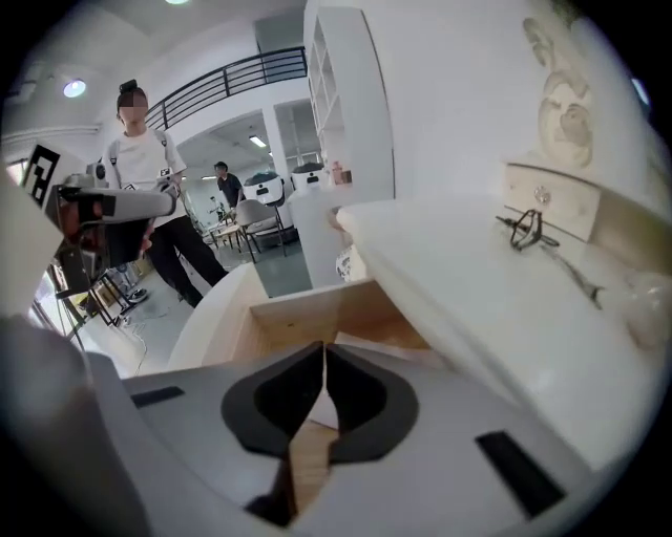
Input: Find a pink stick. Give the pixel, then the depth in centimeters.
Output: This photo doesn't show any pink stick.
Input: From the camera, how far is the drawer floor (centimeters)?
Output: About 19.9 centimeters from the camera.
